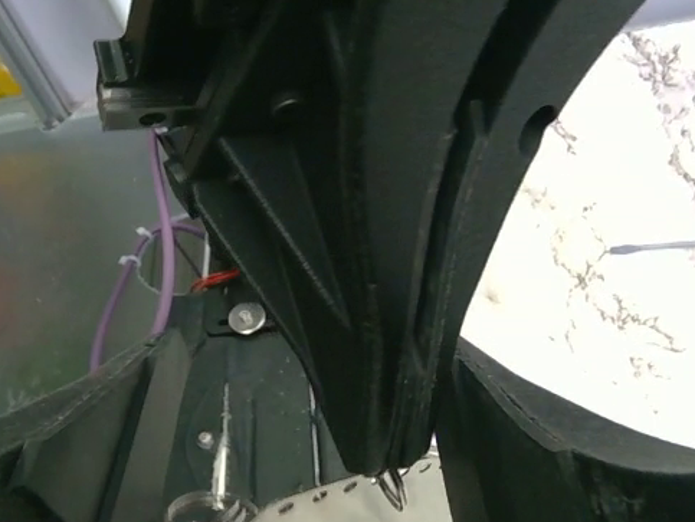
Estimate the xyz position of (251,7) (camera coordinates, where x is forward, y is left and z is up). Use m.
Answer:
(0.084, 0.014, 0.038)

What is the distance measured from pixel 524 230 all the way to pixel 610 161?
115mm

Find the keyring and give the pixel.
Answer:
(393, 489)

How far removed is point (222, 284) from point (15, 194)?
30.1 cm

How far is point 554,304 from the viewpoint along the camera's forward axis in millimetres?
428

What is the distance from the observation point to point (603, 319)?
1.360ft

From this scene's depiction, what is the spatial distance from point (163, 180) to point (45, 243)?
0.431ft

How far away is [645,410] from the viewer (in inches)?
14.49

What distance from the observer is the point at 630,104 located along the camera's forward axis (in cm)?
56.1

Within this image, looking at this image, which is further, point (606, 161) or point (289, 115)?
point (606, 161)

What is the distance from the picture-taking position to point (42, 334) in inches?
18.55

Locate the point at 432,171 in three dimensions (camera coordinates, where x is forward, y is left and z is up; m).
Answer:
(0.090, -0.013, 0.014)

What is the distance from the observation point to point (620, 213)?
475mm

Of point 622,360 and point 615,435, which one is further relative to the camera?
point 622,360

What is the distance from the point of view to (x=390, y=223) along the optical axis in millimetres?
91

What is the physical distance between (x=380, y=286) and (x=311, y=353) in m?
0.04

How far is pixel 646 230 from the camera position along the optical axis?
1.511ft

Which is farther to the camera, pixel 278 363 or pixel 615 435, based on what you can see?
pixel 278 363
